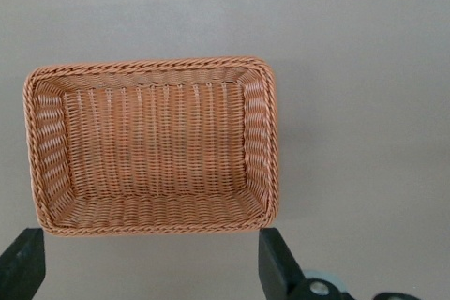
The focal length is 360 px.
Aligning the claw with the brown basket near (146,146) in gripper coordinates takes 3.4cm to the left and 4.5cm down.
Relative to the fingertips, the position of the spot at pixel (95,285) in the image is lower.
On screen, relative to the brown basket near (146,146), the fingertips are lower.
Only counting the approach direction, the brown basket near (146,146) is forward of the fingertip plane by 38.9cm.
